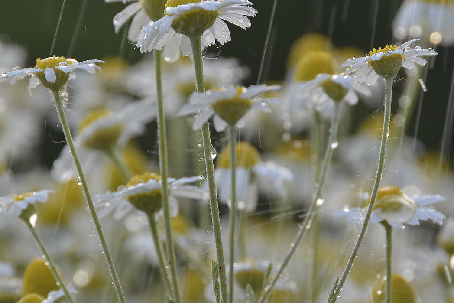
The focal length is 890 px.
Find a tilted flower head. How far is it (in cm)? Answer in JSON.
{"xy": [195, 20], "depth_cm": 16.1}
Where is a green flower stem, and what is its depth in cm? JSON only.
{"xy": [303, 224], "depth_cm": 17.2}
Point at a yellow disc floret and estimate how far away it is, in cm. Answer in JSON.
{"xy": [192, 16], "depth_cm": 16.0}
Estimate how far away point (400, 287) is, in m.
0.210
